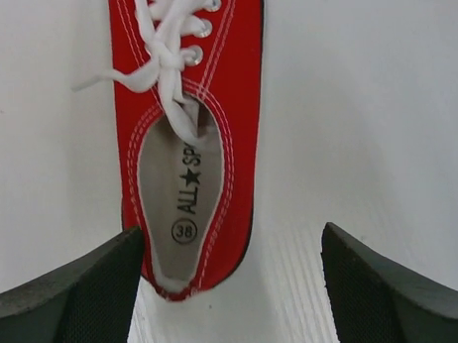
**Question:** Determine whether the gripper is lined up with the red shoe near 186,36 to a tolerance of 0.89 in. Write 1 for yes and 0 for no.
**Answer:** 0

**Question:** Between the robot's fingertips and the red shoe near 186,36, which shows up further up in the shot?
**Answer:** the red shoe near 186,36

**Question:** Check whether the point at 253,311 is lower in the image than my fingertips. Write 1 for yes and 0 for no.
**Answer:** 1

